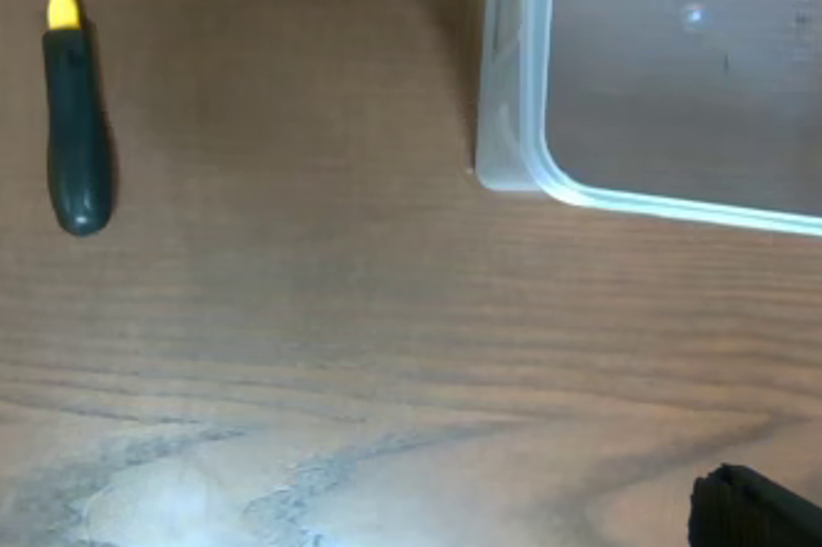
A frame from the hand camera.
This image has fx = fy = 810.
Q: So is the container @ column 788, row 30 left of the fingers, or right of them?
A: Right
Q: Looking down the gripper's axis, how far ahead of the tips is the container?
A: 261 mm
